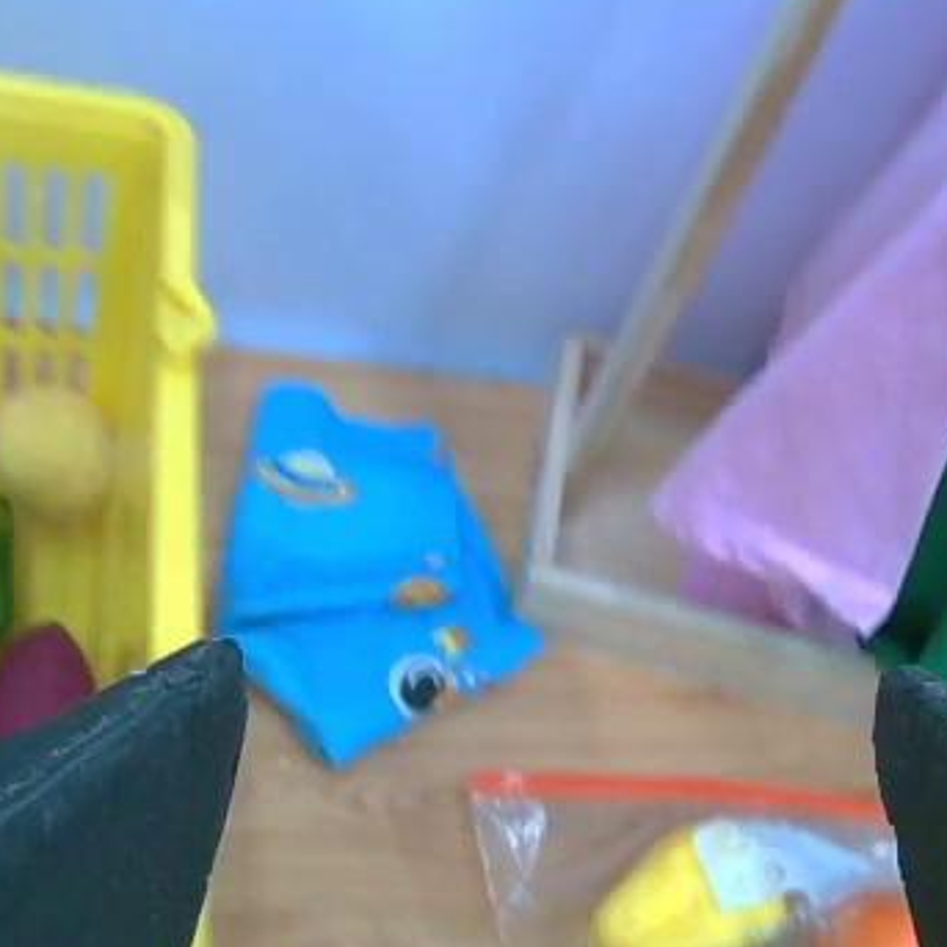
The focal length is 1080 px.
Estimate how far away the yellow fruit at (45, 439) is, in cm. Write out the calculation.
Physical span ~ 6.3 cm
Edges: (45, 387), (45, 517)
Span in pixels = 517 - 387 = 130 px
Depth = focal length * physical span / span in pixels = 1080 * 6.3 / 130 = 52.3 cm
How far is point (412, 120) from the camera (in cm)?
64.1
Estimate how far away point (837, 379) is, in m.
0.429
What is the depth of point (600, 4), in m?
0.602
